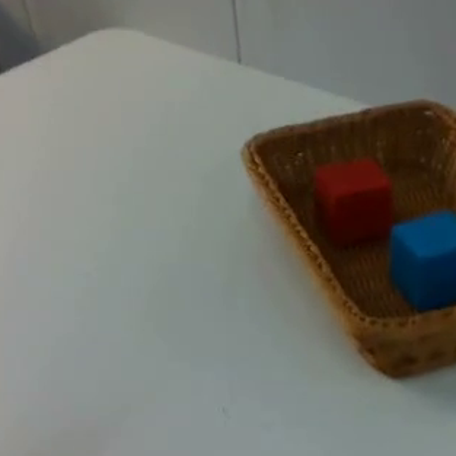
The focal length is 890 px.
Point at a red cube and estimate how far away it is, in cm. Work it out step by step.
Pixel: (354, 190)
Endpoints: (349, 162), (360, 242)
Size in the image = √((360 − 349)² + (242 − 162)²) = 81 px
Real size ≈ 6.5 cm
Distance = focal length × real size ÷ size in the image = 890 × 6.5 ÷ 81 = 71.4 cm
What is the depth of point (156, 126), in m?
0.925
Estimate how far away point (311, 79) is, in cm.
97.1
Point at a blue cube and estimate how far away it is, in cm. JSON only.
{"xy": [439, 255], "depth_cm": 62.4}
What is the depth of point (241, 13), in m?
0.983
